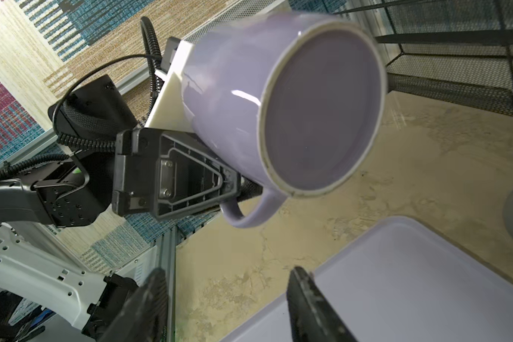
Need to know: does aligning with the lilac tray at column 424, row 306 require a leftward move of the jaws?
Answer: No.
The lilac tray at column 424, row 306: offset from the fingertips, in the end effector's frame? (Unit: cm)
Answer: 23.1 cm right / 20.7 cm down / 11.5 cm forward.
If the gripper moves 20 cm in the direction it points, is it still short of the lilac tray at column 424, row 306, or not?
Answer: No.
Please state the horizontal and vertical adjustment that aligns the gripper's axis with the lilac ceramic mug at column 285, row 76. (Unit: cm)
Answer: 2.3 cm right / 6.5 cm up.
